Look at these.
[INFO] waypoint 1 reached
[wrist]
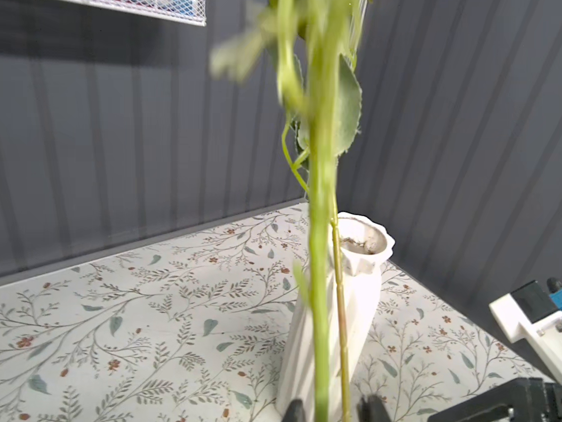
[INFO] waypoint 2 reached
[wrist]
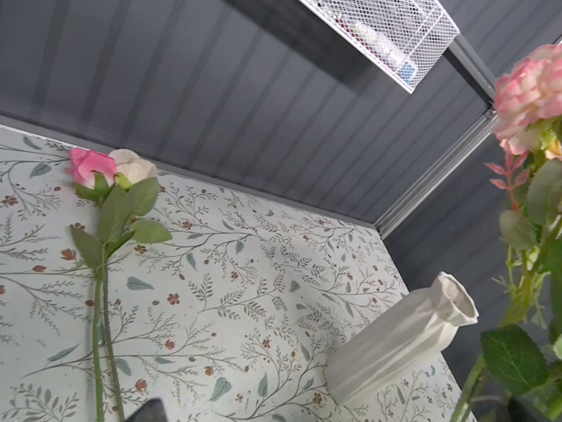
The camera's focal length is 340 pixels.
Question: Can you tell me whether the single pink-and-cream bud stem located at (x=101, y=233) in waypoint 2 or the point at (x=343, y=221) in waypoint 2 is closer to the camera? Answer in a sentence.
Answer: It's the single pink-and-cream bud stem located at (x=101, y=233) in waypoint 2.

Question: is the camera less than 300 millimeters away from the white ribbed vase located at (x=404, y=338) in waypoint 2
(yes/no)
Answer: no

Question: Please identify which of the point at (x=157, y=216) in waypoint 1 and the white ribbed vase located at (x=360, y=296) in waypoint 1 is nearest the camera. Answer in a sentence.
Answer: The white ribbed vase located at (x=360, y=296) in waypoint 1 is closer to the camera.

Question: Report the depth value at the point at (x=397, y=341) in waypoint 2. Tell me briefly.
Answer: Maybe 421 millimeters.

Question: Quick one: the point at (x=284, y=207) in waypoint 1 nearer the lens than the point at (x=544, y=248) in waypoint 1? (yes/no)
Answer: no

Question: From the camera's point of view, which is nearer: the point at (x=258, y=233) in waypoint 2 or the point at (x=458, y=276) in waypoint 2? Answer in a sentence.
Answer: That's the point at (x=258, y=233) in waypoint 2.

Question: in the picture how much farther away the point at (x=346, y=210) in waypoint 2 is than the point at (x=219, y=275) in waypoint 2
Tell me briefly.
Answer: Estimated 390 millimeters.

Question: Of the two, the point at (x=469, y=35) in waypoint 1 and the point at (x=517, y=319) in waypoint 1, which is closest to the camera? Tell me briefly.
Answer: The point at (x=517, y=319) in waypoint 1, I think.

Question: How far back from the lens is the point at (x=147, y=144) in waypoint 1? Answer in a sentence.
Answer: That's 603 millimeters.

